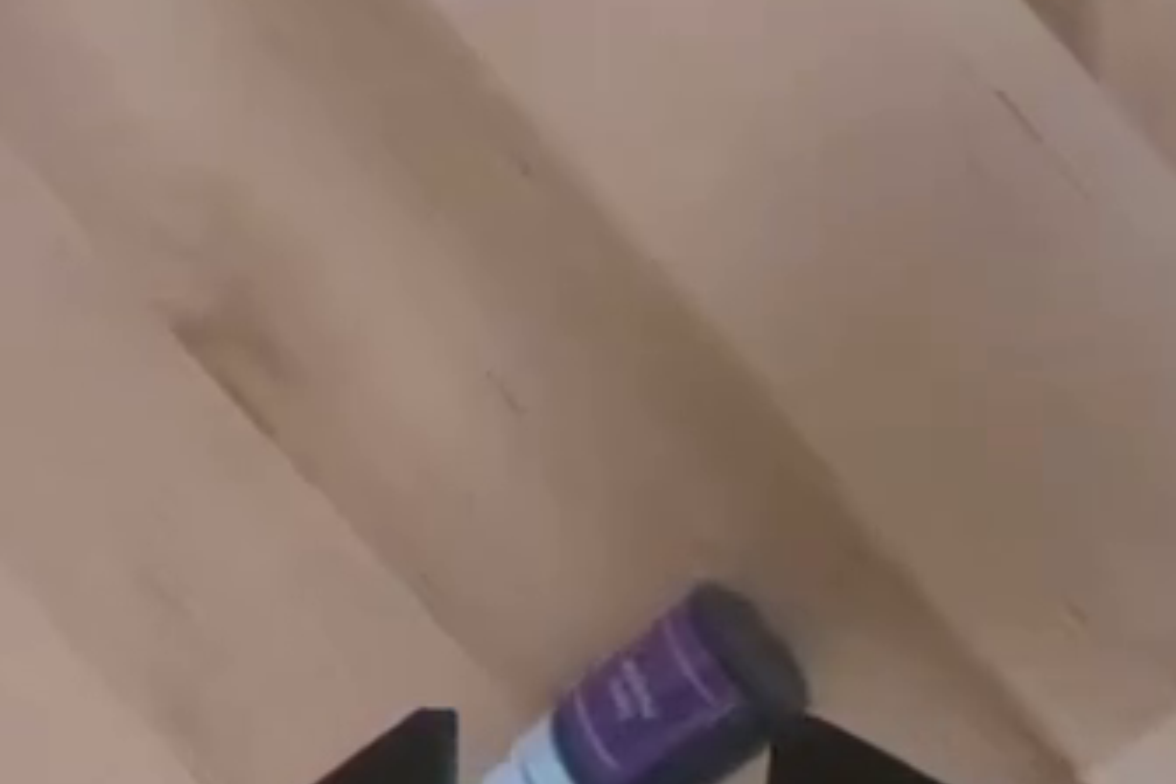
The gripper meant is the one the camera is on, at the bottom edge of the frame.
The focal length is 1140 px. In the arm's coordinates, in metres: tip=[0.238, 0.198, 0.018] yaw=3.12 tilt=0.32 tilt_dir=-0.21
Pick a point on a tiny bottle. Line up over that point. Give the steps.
Tiny bottle: pixel (666, 715)
Where the gripper would land: (665, 701)
Error right in the picture ~ 0.000 m
Error up in the picture ~ -0.002 m
Picture right, in the arm's axes = (cos(yaw), sin(yaw)) = (cos(3.12), sin(3.12)) = (-1.000, 0.022)
Picture up, in the arm's axes = (-sin(yaw), cos(yaw)) = (-0.022, -1.000)
Move = error right * picture right + error up * picture up = 0.000 * (-1.000, 0.022) + (-0.002) * (-0.022, -1.000) = (0.000, 0.002) m
New position = tip + move = (0.238, 0.198) + (0.000, 0.002) = (0.238, 0.200) m
Length of the move = sqrt(0.000**2 + 0.002**2) = 0.002 m
Lined up already (within 0.02 m)? 0.002 < 0.02, so yes
